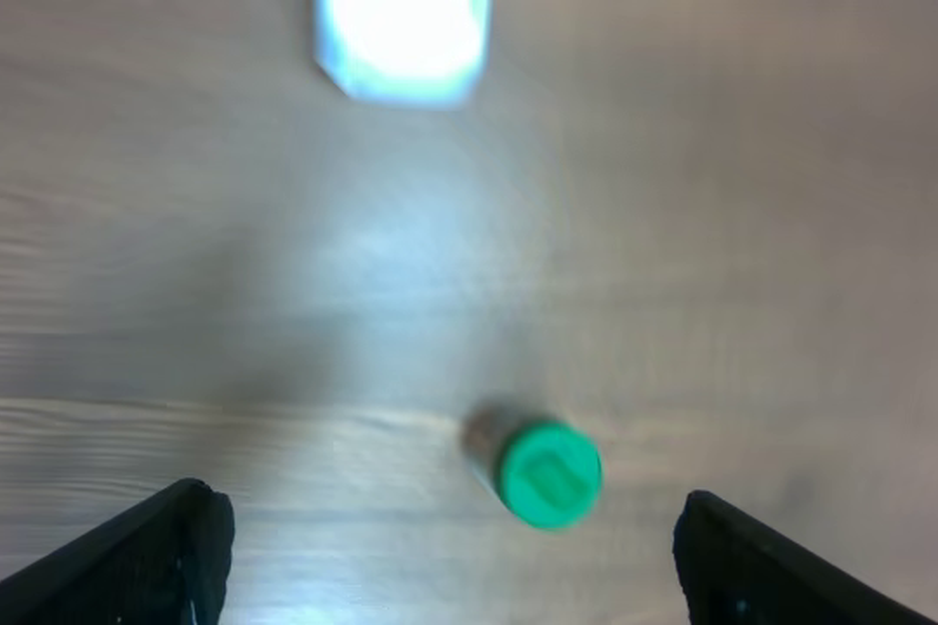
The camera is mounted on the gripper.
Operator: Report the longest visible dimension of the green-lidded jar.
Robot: The true length of the green-lidded jar, not its pixel size, is 11.0 centimetres.
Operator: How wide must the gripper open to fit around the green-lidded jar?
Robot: To grasp the green-lidded jar, the gripper must open about 6.2 centimetres.
